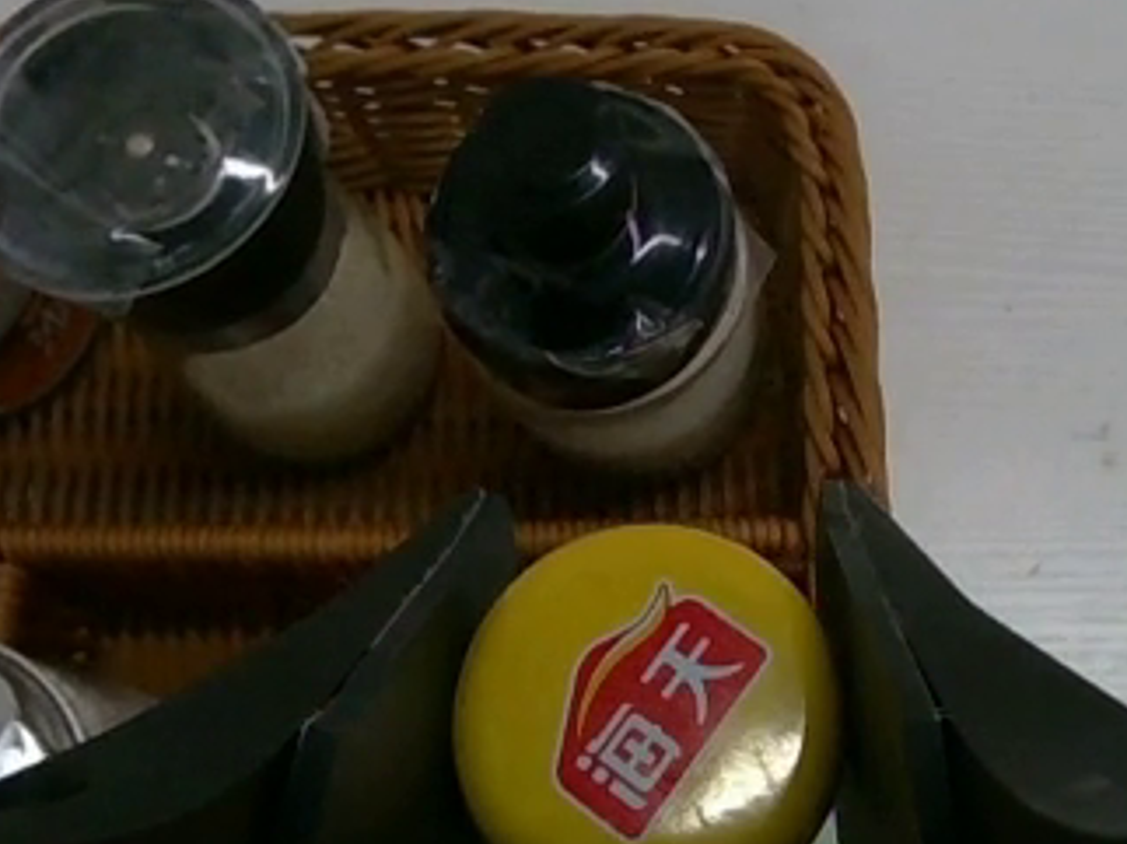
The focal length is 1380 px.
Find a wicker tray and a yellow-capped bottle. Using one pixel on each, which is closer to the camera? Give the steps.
Wicker tray: at (124, 471), depth: about 35.1 cm
Yellow-capped bottle: at (645, 705), depth: about 10.6 cm
Depths: 10.6 < 35.1
Answer: yellow-capped bottle
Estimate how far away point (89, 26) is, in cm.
24.1
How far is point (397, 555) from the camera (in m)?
0.121
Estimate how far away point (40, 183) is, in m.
0.232
